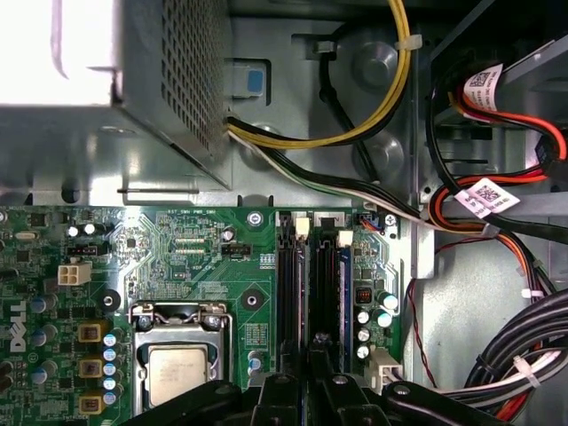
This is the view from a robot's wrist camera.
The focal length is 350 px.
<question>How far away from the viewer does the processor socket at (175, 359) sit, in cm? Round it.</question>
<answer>About 18 centimetres</answer>
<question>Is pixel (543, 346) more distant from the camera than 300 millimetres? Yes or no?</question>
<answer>No</answer>
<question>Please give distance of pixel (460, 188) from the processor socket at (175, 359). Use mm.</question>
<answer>About 156 millimetres</answer>
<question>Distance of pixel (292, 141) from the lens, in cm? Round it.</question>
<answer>About 16 centimetres</answer>
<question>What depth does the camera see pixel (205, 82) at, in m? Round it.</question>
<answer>About 0.11 metres</answer>
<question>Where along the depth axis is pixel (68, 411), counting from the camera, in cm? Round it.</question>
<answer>About 18 centimetres</answer>
